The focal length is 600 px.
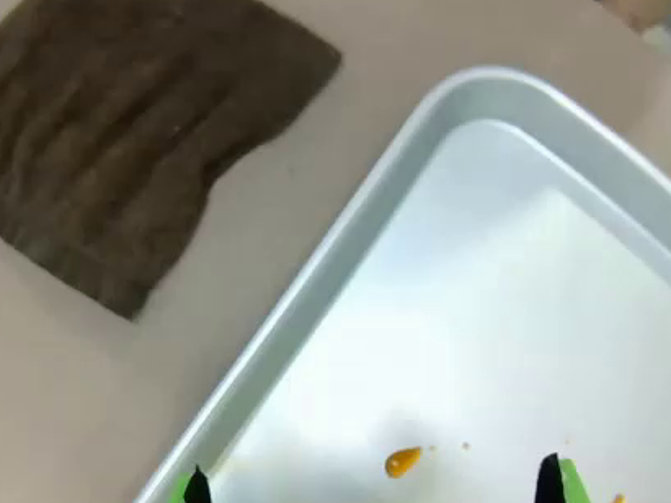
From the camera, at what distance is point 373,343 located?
250 mm

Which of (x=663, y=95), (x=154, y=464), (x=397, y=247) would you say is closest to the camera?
(x=154, y=464)

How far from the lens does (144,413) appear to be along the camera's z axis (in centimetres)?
23.2

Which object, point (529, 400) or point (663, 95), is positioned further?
point (663, 95)

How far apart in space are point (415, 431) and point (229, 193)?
13.1cm

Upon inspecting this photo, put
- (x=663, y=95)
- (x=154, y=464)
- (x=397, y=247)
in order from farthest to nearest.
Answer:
(x=663, y=95)
(x=397, y=247)
(x=154, y=464)

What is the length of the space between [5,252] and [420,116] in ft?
0.639

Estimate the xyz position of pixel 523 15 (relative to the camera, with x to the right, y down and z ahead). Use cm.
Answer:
(10.7, -13.2, 30.6)

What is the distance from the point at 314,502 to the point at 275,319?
0.261ft

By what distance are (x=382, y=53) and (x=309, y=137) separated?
6.2 cm

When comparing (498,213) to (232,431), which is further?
(498,213)

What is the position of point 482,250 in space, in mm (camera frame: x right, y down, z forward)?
(67, -1, 266)

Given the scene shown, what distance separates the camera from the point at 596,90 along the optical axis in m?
0.299

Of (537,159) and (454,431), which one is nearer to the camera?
(454,431)

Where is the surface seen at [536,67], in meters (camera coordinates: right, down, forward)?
(0.108, -0.098, 0.297)

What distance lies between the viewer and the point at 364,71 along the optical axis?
0.931ft

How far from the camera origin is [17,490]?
0.710ft

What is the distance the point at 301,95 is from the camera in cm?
26.9

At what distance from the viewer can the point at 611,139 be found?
26.3 centimetres

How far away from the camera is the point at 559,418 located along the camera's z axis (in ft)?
0.824

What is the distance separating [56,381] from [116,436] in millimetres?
36

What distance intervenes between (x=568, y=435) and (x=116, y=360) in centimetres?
20.4

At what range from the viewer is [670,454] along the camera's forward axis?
25.3 centimetres
